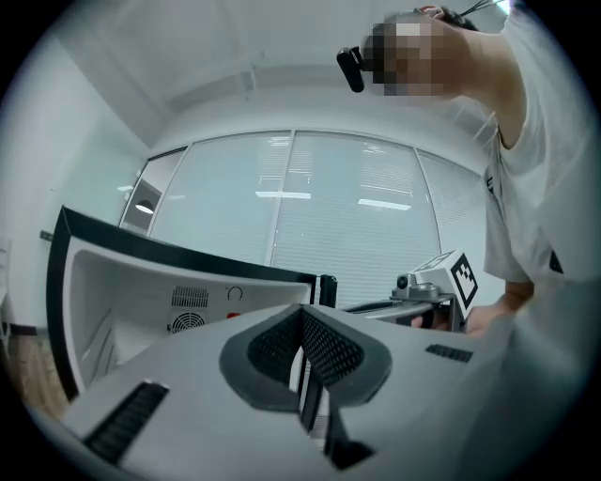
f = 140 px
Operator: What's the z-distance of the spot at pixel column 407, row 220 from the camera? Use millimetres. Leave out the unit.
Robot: 751
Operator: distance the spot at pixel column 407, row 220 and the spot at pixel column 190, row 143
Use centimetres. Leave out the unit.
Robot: 203.5
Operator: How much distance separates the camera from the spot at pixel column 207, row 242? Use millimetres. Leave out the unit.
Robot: 785
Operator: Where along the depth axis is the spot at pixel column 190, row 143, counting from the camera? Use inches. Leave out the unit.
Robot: 42.4
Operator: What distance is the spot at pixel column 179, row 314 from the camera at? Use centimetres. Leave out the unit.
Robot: 24.1
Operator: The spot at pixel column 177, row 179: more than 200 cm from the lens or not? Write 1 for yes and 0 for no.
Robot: 0
